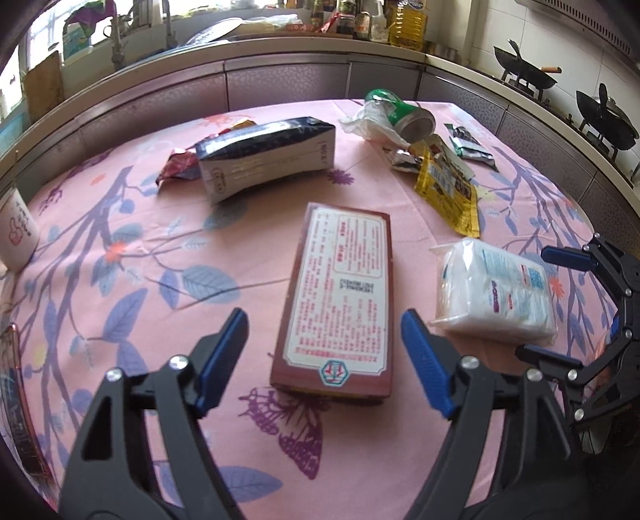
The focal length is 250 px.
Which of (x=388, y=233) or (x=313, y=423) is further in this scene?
(x=388, y=233)

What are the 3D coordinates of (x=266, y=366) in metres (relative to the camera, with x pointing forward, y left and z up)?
(0.127, 0.032, -0.064)

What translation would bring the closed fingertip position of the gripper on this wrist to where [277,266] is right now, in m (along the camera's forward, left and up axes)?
(0.037, 0.031, 0.026)

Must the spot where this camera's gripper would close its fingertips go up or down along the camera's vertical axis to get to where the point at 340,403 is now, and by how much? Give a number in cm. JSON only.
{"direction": "down", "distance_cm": 4.8}

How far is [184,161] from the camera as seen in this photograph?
0.204m

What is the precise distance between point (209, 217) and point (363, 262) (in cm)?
13.4

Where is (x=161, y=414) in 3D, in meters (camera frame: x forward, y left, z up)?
(0.046, 0.045, -0.045)

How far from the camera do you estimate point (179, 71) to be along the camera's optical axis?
0.366m

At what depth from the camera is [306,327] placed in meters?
0.120

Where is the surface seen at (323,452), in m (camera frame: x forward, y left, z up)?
(0.100, 0.000, -0.106)

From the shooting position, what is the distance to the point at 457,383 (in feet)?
0.216

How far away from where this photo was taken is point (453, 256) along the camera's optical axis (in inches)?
5.95

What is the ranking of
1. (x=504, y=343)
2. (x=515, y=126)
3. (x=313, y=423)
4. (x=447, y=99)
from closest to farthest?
(x=313, y=423), (x=504, y=343), (x=515, y=126), (x=447, y=99)

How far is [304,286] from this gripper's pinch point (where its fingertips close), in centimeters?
2.0

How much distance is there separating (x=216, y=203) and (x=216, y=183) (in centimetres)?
2.8

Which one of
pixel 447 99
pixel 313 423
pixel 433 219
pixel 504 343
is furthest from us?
pixel 447 99

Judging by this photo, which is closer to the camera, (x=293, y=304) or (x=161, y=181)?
(x=293, y=304)

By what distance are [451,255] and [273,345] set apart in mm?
132

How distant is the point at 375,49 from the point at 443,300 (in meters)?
0.828

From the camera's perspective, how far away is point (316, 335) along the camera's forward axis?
0.386ft

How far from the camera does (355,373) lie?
0.107 m

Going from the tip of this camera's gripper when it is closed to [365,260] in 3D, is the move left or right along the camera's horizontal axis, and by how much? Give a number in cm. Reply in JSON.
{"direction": "right", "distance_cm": 2.5}

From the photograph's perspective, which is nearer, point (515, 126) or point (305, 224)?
point (305, 224)

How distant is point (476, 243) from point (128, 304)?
0.250m

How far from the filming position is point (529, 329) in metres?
0.114

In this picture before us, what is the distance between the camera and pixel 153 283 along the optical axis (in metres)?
0.149

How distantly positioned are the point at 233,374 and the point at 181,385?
6.7 centimetres
